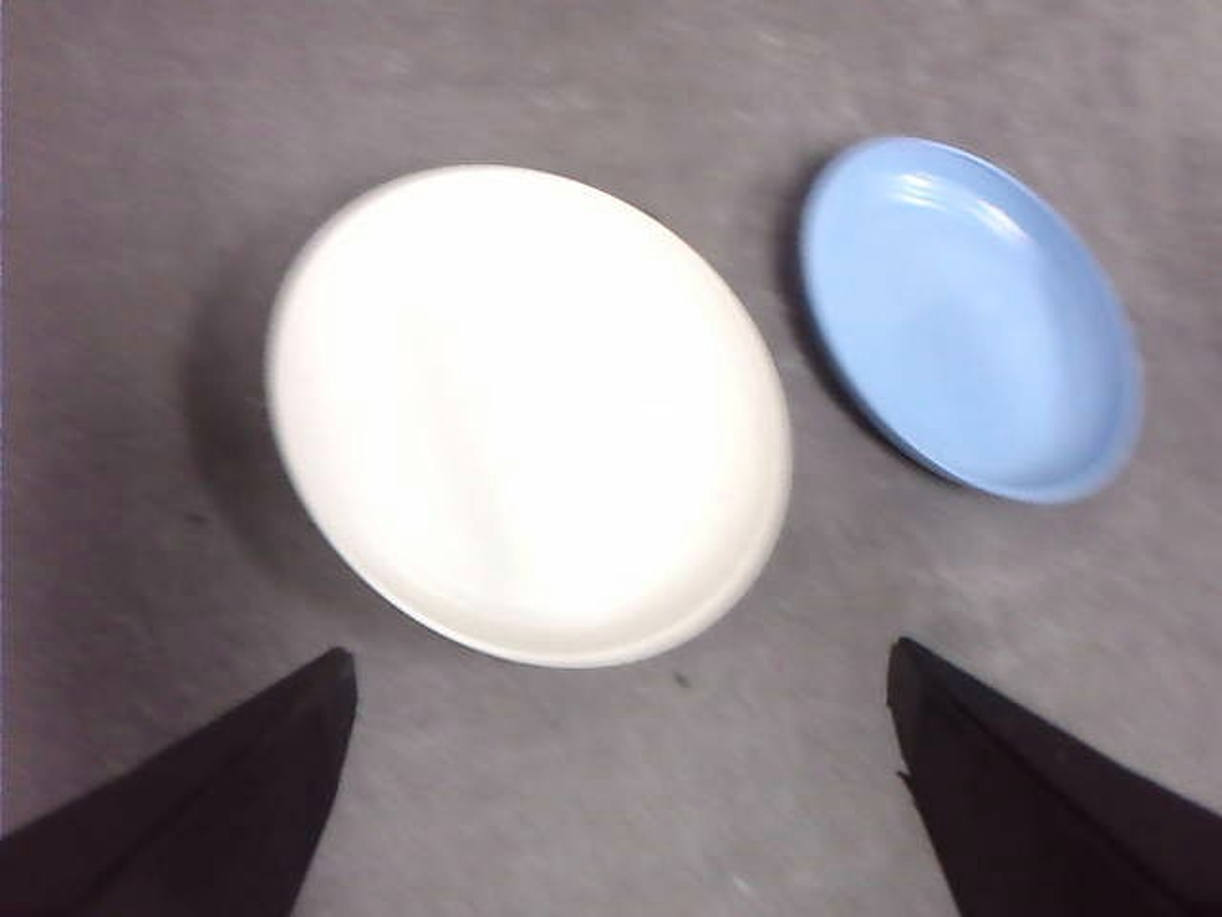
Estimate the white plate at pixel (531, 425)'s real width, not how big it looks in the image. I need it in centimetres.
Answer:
About 20.9 cm.
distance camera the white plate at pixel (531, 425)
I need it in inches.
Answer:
About 13.9 in.
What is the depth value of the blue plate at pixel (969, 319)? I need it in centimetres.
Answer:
About 46.4 cm.
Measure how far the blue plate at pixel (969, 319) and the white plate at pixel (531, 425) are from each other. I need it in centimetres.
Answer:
About 25.5 cm.
